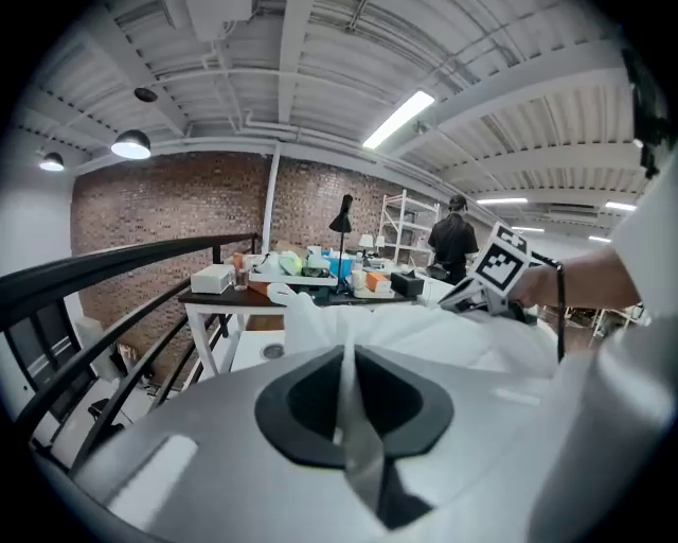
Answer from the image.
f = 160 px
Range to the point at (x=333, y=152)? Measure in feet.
8.4
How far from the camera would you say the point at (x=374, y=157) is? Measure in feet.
8.1
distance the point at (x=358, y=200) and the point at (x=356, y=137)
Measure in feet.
4.0
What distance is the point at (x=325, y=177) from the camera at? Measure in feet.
8.7
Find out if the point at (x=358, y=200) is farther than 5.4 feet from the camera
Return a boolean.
True
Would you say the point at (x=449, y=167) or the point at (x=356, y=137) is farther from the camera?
point at (x=449, y=167)
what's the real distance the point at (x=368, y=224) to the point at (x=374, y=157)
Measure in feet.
4.1
